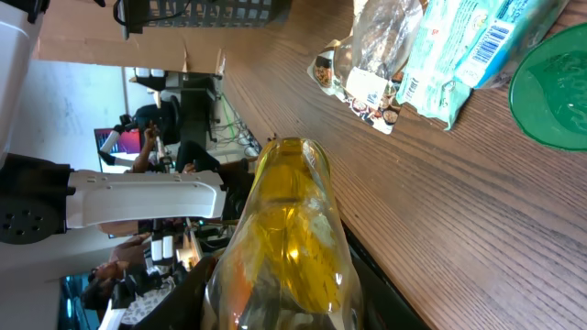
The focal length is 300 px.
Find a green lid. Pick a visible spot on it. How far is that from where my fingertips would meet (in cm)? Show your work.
Where the fingertips would meet: pixel (290, 272), depth ≈ 9.5 cm
Green lid: pixel (548, 81), depth ≈ 16.1 cm
Ahead = object depth - fingertip depth = 16.1 - 9.5 = 6.6 cm
Right of the fingertips ≈ 14.2 cm
Down from the fingertips ≈ -8.0 cm
Straight-line distance = sqrt(ahead^2 + right^2 + down^2) = sqrt(6.6^2 + 14.2^2 + (-8.0)^2) = 17.6 cm
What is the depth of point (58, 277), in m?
3.801
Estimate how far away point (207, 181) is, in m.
0.440
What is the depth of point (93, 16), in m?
0.725
